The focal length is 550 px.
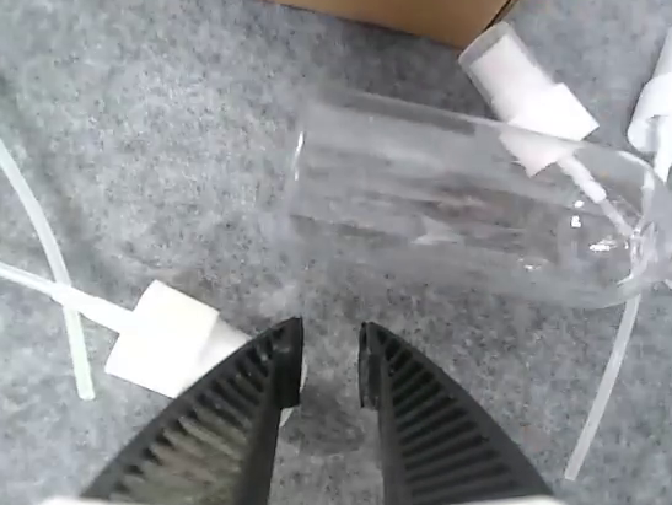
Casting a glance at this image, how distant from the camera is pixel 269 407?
0.105 m

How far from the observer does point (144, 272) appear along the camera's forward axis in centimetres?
14.4

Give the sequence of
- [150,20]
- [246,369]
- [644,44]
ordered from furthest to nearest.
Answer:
[644,44] > [150,20] > [246,369]

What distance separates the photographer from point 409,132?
161mm

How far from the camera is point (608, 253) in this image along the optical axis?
0.165 m

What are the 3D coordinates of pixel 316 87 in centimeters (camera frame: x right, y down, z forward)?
(-0.6, -4.7, 15.9)

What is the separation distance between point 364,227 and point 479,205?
3.5cm

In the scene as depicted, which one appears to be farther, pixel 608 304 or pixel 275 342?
pixel 608 304

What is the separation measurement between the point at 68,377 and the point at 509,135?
13.2 cm

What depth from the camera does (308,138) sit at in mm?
156

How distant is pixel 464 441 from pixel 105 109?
4.77 inches

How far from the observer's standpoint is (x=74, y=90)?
149 mm

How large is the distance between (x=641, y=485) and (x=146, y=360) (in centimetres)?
13.9

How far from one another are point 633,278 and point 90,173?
157 mm

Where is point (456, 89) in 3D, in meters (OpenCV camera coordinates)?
(0.036, -0.049, 0.166)

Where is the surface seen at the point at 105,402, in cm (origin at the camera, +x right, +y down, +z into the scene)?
(-5.5, 3.6, 13.7)

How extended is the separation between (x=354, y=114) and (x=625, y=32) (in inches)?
3.87

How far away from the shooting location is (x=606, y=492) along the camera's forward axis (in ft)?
0.501

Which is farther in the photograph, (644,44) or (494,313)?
(644,44)

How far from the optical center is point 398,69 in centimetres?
16.4

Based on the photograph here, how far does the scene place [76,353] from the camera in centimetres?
13.8

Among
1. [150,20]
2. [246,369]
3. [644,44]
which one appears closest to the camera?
[246,369]
